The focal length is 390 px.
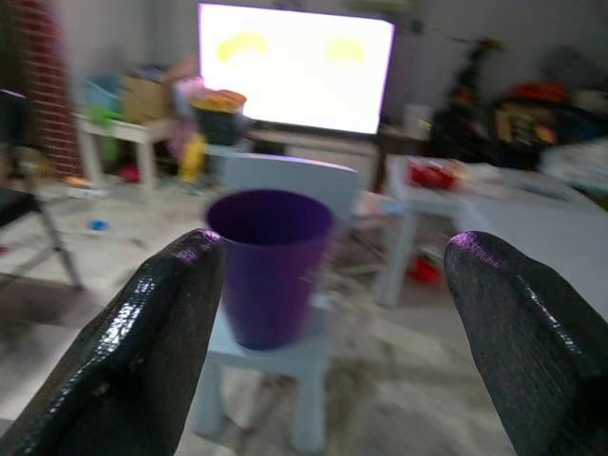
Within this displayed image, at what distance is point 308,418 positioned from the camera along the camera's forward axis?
0.878 m

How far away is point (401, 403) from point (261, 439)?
39.1cm

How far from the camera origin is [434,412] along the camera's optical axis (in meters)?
1.033

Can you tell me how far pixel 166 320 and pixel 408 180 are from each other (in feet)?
4.532

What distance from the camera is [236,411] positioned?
99.2 centimetres

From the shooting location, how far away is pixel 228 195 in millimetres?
843

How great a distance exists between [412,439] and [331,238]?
0.571 metres

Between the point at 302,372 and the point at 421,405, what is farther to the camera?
the point at 421,405

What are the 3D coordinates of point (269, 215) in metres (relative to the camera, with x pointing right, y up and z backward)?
(-0.077, 0.014, -0.899)

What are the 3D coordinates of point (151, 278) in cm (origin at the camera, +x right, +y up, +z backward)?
(-2.7, -1.0, -6.9)

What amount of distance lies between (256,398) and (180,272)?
1073mm

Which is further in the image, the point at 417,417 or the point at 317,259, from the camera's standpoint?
the point at 417,417

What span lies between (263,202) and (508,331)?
826 millimetres

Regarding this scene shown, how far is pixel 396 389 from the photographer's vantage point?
3.592 feet

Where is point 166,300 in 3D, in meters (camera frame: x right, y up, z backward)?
(-0.023, -0.014, -0.067)

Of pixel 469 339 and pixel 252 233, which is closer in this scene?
pixel 469 339

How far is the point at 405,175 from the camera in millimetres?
1430

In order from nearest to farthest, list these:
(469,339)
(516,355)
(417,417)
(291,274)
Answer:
1. (516,355)
2. (469,339)
3. (291,274)
4. (417,417)

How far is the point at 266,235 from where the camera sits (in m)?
0.916

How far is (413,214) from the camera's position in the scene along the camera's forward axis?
126.5cm

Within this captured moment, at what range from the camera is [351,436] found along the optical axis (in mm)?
952

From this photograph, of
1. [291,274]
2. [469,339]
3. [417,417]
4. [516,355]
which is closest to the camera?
[516,355]
